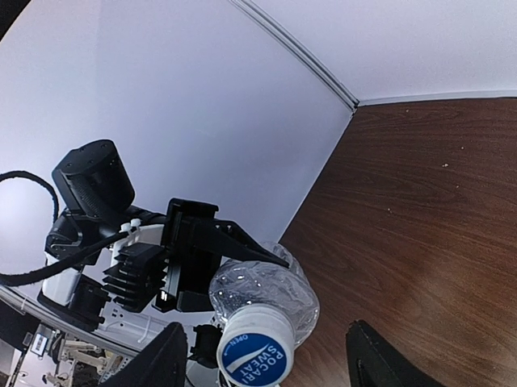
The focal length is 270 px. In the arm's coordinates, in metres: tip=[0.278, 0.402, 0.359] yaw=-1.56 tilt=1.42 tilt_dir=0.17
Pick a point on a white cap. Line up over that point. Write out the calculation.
White cap: at (254, 347)
Where the gripper would land: (278, 341)
Offset right in the image ≈ -0.009 m
Offset up in the image ≈ -0.001 m
Image right, in the arm's axes = (cos(yaw), sin(yaw)) = (cos(-1.56), sin(-1.56)) = (0.011, -1.000)
Image up, in the arm's axes = (-sin(yaw), cos(yaw)) = (1.000, 0.011)
Move = offset right * image right + offset up * image up = -0.009 * (0.011, -1.000) + (-0.001) * (1.000, 0.011) = (-0.001, 0.009) m
Target = tip + move = (0.278, 0.402) + (-0.001, 0.009) = (0.277, 0.411) m
Length of the move = sqrt((-0.001)^2 + 0.009^2) = 0.009 m
Already lined up (within 0.02 m)? 0.009 < 0.02, so yes
